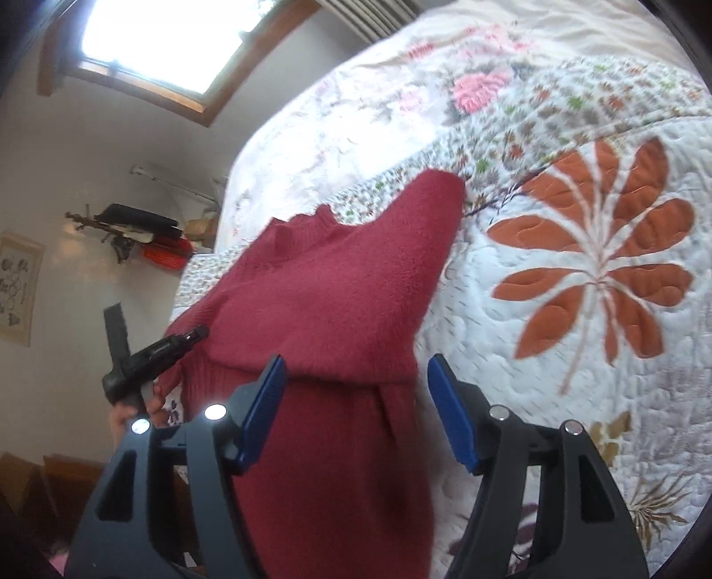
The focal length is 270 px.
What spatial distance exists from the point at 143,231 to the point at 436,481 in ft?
7.881

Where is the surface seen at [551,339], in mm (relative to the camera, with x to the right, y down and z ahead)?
(93, 23, 106)

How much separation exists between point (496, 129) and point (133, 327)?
8.820 feet

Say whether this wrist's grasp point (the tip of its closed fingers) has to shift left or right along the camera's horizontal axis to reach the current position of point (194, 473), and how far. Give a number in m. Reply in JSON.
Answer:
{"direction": "left", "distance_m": 0.042}

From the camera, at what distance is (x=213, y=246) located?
7.942 ft

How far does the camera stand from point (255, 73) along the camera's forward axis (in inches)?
49.16

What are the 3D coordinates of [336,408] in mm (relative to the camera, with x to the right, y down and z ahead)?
(-13, 69, 151)

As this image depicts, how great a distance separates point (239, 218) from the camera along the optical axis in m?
1.025

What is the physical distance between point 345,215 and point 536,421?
33.5 cm

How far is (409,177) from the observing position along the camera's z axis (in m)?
0.307

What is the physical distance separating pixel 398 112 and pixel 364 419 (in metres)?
0.624

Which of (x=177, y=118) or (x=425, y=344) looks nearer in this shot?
(x=425, y=344)

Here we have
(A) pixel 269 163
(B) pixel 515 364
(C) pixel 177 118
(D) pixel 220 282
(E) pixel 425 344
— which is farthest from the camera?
(C) pixel 177 118

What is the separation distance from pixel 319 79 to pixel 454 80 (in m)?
1.389

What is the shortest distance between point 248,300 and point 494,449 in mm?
304

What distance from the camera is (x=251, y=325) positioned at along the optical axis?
0.890 ft

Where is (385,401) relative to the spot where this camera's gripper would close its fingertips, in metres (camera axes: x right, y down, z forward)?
(0.013, 0.020, 0.005)

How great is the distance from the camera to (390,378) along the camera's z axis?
137 mm

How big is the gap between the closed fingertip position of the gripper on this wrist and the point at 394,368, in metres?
0.020

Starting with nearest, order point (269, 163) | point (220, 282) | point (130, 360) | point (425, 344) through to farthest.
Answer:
point (425, 344) < point (130, 360) < point (220, 282) < point (269, 163)

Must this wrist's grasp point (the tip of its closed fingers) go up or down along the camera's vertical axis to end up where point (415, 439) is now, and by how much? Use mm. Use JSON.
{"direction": "down", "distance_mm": 40}

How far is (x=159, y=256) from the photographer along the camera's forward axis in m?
1.921

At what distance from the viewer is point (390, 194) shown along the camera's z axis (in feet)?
1.084

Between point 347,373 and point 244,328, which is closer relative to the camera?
point 347,373

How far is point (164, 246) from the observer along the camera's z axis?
6.305 feet

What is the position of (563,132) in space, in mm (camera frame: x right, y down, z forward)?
(144, -112, 125)

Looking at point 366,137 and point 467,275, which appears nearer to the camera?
point 467,275
